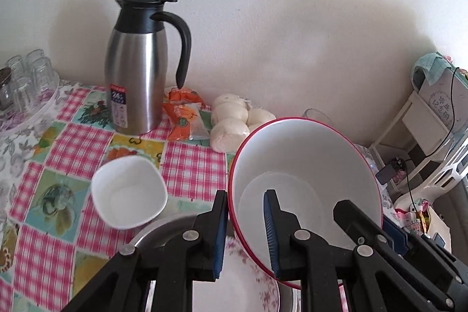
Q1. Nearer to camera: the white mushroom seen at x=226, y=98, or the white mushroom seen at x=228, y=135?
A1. The white mushroom seen at x=228, y=135

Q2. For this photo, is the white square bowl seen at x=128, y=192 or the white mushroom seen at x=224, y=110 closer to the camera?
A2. The white square bowl

